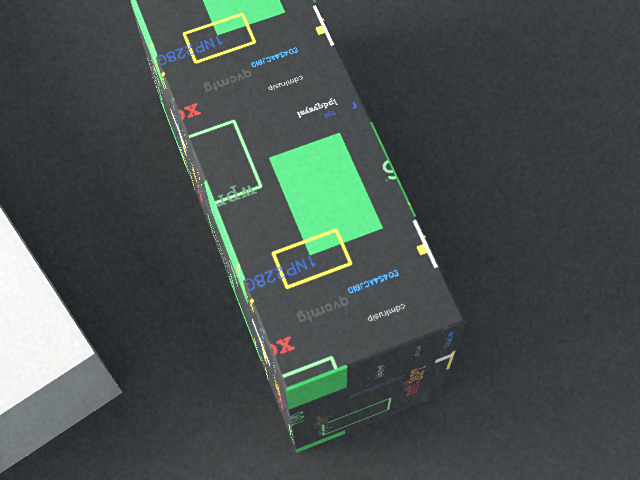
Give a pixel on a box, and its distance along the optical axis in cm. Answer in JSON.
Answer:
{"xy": [303, 211], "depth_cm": 35.8}

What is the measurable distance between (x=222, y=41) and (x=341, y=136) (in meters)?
0.056

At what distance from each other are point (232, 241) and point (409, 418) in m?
0.120

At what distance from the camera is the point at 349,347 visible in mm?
340

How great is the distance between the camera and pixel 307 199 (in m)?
0.360

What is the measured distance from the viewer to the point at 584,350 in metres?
0.438

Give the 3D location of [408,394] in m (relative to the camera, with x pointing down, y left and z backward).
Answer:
(0.057, -0.033, -0.406)

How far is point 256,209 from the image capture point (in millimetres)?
358

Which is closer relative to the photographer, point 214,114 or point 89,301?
point 214,114

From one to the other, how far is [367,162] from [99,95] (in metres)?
0.171

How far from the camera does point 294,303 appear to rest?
346 mm

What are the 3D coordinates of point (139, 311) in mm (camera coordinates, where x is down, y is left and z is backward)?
(29, 74, -447)

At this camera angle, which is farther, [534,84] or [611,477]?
[534,84]

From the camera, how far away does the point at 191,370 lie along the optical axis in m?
0.437

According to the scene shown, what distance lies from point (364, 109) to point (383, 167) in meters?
0.023

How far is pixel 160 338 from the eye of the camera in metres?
0.442

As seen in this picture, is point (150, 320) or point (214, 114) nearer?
point (214, 114)

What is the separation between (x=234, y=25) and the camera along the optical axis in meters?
0.386
